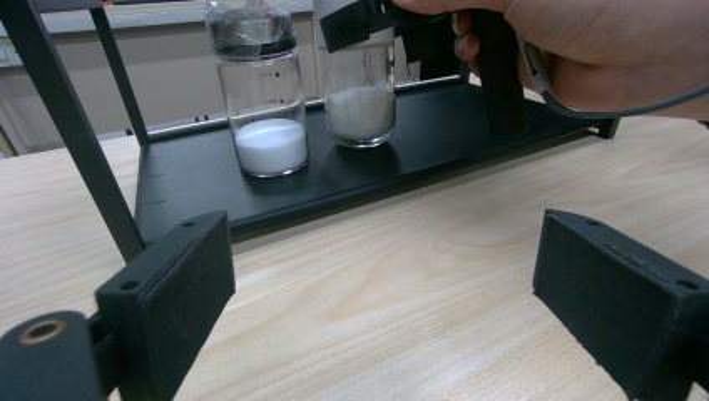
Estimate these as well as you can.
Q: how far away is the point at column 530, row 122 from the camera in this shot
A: 34.5 centimetres, roughly.
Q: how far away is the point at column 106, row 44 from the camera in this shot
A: 29.6 centimetres, roughly.
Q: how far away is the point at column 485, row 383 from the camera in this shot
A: 13.7 centimetres, roughly.
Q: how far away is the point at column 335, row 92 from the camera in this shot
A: 28.1 centimetres, roughly.
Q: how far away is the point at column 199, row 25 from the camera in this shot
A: 138.2 centimetres, roughly.
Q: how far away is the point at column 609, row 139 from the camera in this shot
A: 32.8 centimetres, roughly.
